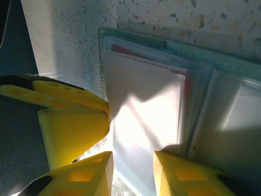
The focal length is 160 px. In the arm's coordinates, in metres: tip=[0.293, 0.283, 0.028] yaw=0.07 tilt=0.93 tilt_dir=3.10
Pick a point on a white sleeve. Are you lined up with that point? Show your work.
White sleeve: pixel (142, 106)
Where the gripper would land if lowered vertically: (146, 152)
Gap right in the image ~ -0.002 m
Gap up in the image ~ 0.030 m
Image right, in the arm's axes = (cos(yaw), sin(yaw)) = (cos(0.07), sin(0.07)) = (0.998, 0.070)
Image up, in the arm's axes = (-sin(yaw), cos(yaw)) = (-0.070, 0.998)
Move = gap right * image right + gap up * image up = -0.002 * (0.998, 0.070) + 0.030 * (-0.070, 0.998) = (-0.004, 0.030) m
New position = tip + move = (0.293, 0.283) + (-0.004, 0.030) = (0.289, 0.313) m
Distance to move = sqrt((-0.004)**2 + 0.030**2) = 0.030 m
Lined up (within 0.02 m)? 0.030 >= 0.02, so no
